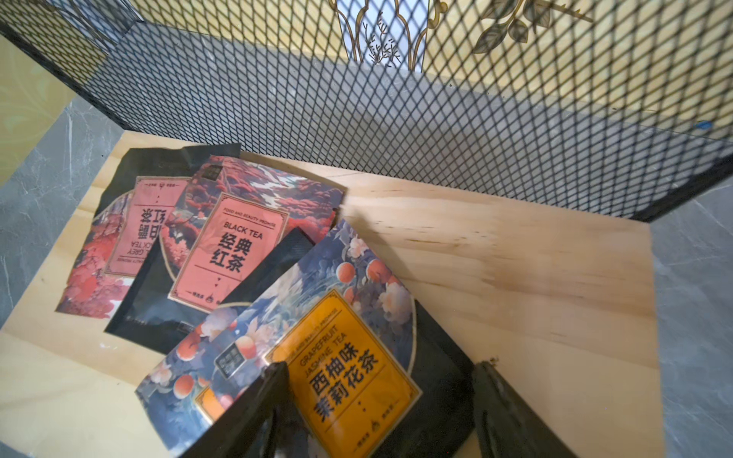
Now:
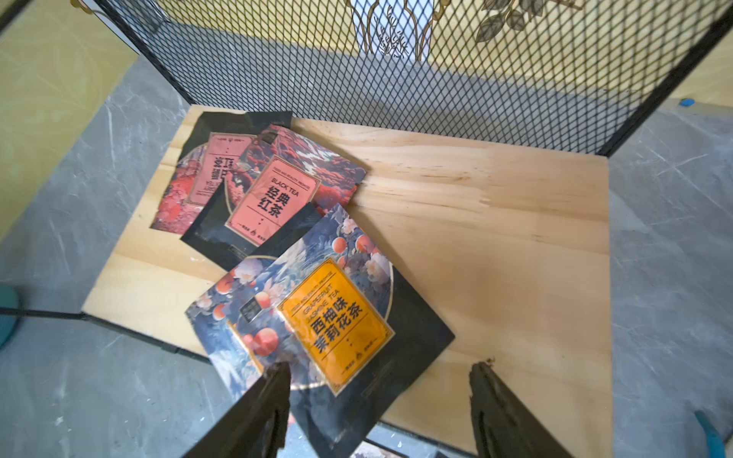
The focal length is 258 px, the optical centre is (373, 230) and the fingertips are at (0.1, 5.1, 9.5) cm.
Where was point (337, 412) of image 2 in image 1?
out of view
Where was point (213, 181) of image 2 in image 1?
[140, 242]
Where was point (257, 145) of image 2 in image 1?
[198, 184]
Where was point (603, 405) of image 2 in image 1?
out of view
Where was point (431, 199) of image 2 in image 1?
[420, 274]
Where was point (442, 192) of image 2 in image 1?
[433, 264]
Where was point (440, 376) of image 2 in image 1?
out of view
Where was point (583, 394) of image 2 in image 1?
out of view
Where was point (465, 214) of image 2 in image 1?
[463, 298]
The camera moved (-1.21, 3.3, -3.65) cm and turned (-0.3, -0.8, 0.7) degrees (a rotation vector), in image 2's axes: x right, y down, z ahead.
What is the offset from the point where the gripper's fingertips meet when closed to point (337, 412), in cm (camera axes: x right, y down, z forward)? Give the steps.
Match in image 1: out of view, so can't triangulate
Depth ≈ 11.7 cm
Right of the camera ≈ -1.7 cm
Down from the camera ≈ 7.7 cm
Offset = (right, down, depth) − fingertips = (-1.7, 7.7, 11.7) − (0.1, 5.1, 9.5) = (-1.8, 2.6, 2.2) cm
Is that point where the fingertips would close? no
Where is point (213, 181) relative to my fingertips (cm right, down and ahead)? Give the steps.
Match in image 1: (140, 242)
Lens distortion: small
Corrected for the turn = (140, 242) rotated by (0.3, 0.8, -0.7) degrees = (147, 243)
Shift in x = 147 − 213 = -66 px
Pixels from centre = 147 − 373 = -226 px
Depth = (focal length × move right − pixels from centre × move ahead) ÷ shift = (258 × (-1.21) − (-226) × (-3.65)) ÷ (-66) = (-312.18 − 824.9) ÷ (-66) = -1137.08 ÷ (-66) = 17.2 cm
Right of the camera ≈ -10.7 cm
Down from the camera ≈ -3.0 cm
Offset = (right, down, depth) − fingertips = (-10.7, -3.0, 17.2) − (0.1, 5.1, 9.5) = (-10.8, -8.1, 7.7) cm
Is that point where the fingertips would close? no
